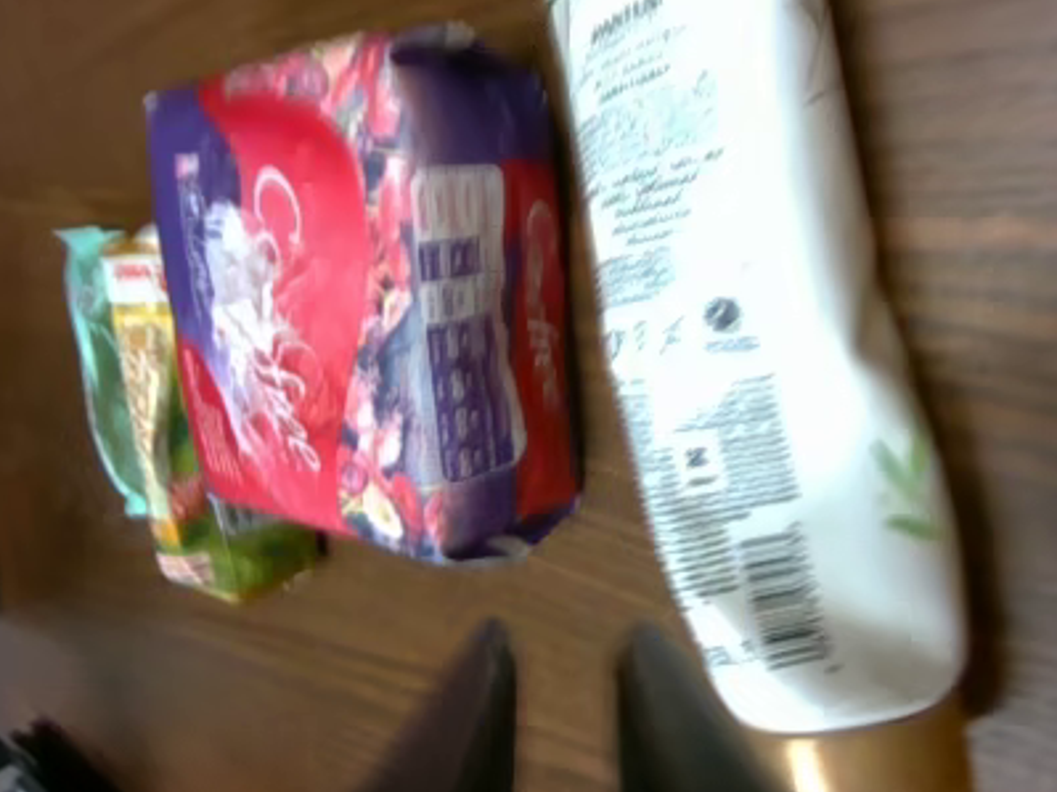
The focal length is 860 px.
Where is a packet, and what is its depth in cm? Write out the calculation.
Position in the image: (353, 186)
Opposite edges: (340, 39), (389, 548)
Size in the image = sqrt((389 - 340)**2 + (548 - 39)**2) = 511 px
Physical size ~ 12.1 cm
Depth = focal length * physical size / size in the image = 860 * 12.1 / 511 = 20.4 cm
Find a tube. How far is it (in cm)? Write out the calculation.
Position in the image: (777, 433)
Opposite edges: (617, 388), (891, 324)
Size in the image = sqrt((891 - 617)**2 + (388 - 324)**2) = 281 px
Physical size ~ 5.6 cm
Depth = focal length * physical size / size in the image = 860 * 5.6 / 281 = 17.1 cm
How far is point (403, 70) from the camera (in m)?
0.187
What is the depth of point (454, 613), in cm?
29.5
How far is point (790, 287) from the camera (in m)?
0.164
